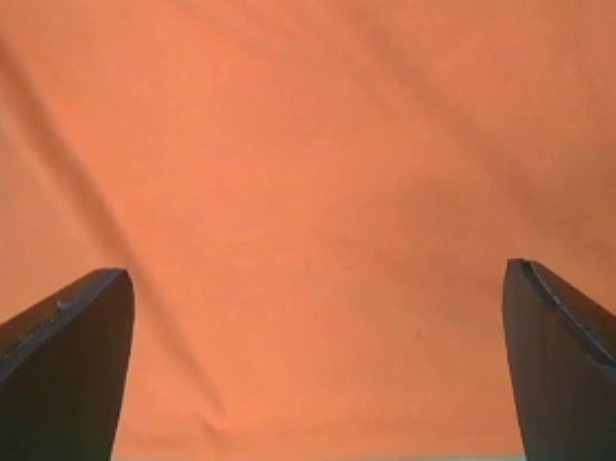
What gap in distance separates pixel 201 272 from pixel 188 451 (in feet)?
0.265

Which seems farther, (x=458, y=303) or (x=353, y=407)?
(x=353, y=407)

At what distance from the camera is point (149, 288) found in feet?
1.120

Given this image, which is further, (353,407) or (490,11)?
(353,407)

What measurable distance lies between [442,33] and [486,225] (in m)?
0.057

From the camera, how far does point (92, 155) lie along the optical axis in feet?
1.112

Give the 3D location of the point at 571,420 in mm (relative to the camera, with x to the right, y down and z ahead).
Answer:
(33, 23, 106)

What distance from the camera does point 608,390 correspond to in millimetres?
90

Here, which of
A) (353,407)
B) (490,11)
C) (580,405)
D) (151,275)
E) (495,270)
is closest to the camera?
(580,405)

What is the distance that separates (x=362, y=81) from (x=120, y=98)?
0.106m

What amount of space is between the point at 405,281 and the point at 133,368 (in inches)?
5.50

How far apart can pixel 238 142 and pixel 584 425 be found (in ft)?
0.684

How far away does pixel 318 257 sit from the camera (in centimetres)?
28.9

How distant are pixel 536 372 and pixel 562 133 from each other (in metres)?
0.117

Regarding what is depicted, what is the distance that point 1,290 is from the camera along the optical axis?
1.309 feet

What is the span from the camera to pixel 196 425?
34.8cm

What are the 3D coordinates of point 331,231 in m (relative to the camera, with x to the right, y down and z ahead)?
(0.008, 0.000, 0.283)

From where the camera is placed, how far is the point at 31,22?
335 millimetres

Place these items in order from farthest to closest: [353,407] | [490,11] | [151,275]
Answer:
1. [151,275]
2. [353,407]
3. [490,11]

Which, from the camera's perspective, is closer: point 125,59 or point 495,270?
point 495,270

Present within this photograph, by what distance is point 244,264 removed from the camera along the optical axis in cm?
30.9

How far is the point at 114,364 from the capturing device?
0.140m

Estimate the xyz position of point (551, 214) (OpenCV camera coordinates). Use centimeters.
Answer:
(6.8, -0.5, 23.7)
